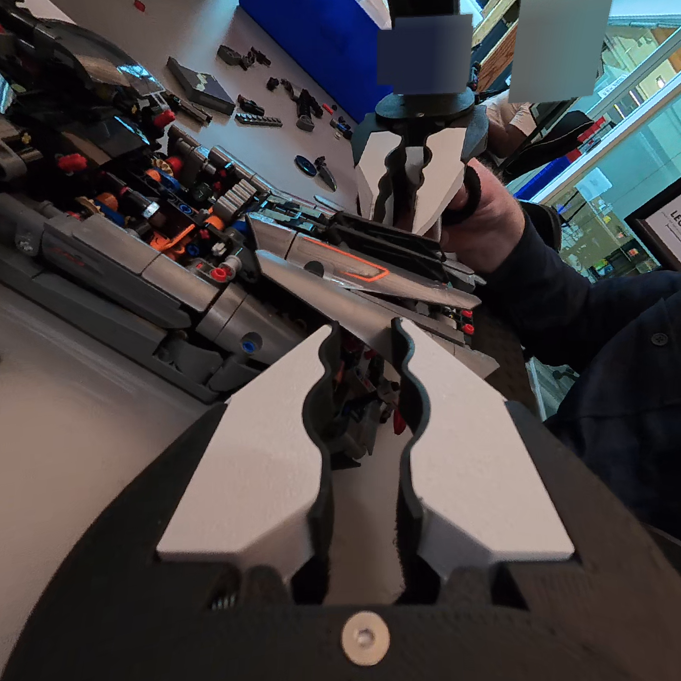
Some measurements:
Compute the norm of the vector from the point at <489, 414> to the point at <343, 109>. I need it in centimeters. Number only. 61.2
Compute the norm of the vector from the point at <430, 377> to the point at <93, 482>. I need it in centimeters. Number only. 12.6
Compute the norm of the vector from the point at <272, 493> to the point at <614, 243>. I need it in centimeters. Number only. 535.4
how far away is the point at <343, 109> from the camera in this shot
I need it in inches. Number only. 23.3
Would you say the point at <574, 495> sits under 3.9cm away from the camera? no
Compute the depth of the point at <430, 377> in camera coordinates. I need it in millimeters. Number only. 100
